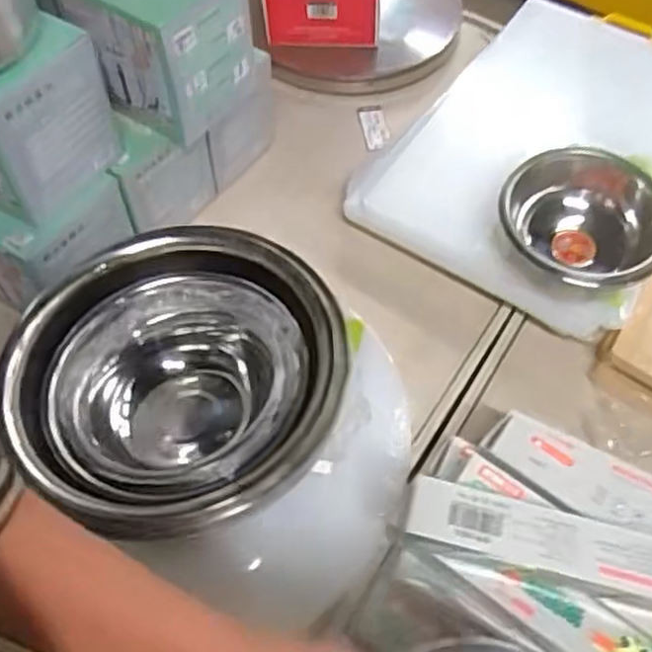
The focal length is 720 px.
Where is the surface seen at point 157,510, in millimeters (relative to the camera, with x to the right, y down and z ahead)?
(-125, 135, 605)

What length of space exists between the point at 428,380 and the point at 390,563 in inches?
9.25

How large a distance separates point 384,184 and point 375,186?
12 millimetres

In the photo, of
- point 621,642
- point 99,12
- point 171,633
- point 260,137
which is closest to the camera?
point 171,633

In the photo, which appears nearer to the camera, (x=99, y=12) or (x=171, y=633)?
(x=171, y=633)

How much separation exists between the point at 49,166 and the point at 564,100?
2.462ft

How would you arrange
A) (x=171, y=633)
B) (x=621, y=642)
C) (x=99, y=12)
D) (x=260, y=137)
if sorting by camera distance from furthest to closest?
(x=260, y=137), (x=99, y=12), (x=621, y=642), (x=171, y=633)

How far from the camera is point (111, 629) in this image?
1.365 ft

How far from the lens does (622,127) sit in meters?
1.027

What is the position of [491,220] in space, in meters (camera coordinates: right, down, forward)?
(0.206, -0.132, 0.863)

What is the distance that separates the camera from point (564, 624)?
58.4 cm

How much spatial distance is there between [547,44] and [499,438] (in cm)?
68.8

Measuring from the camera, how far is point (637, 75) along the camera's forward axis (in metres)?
1.006

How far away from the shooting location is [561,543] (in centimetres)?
56.9

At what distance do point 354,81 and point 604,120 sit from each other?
39.4 centimetres

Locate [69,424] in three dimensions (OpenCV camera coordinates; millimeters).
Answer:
(-209, 75, 652)

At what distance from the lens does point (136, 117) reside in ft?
2.658

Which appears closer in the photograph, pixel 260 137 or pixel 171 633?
pixel 171 633

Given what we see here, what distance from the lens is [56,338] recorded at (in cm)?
68.8

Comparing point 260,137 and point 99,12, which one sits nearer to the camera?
point 99,12

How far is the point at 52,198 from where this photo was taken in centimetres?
72.7

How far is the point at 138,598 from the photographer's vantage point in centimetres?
41.9

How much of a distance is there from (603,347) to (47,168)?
24.44 inches
